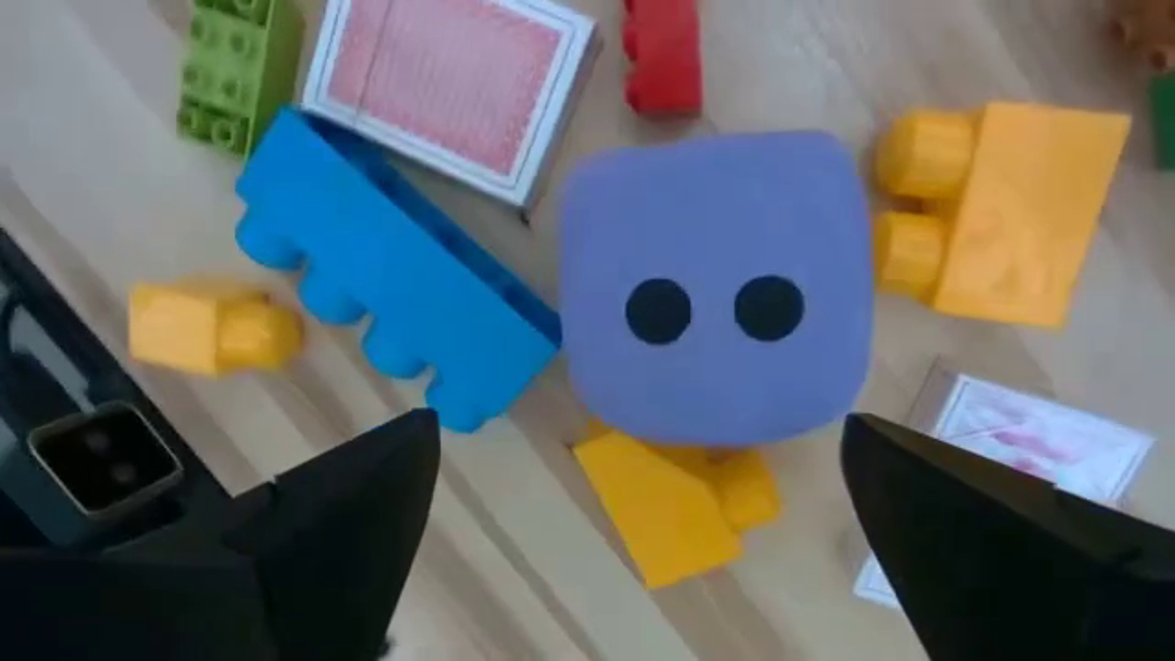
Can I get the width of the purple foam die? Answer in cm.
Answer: 7.9
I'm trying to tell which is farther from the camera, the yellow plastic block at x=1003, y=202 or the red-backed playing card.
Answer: red-backed playing card
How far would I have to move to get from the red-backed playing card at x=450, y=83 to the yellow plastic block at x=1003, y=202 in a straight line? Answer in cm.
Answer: 18.1
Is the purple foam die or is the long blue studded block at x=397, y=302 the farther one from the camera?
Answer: long blue studded block
